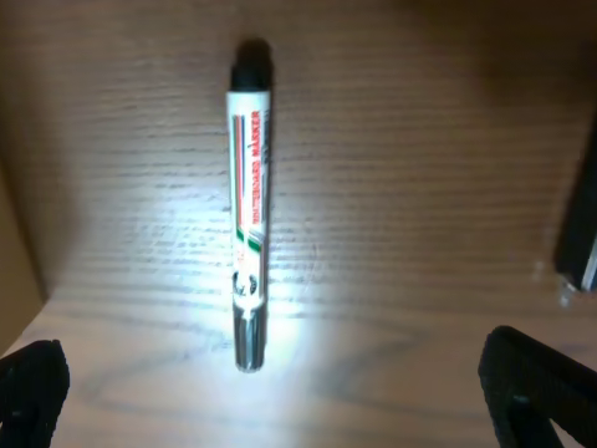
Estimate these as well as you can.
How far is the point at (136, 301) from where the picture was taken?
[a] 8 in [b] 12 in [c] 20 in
[a] 8 in

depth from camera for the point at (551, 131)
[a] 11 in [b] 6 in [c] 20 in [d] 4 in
[b] 6 in

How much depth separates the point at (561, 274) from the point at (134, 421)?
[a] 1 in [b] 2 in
[b] 2 in

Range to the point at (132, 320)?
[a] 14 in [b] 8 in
[b] 8 in

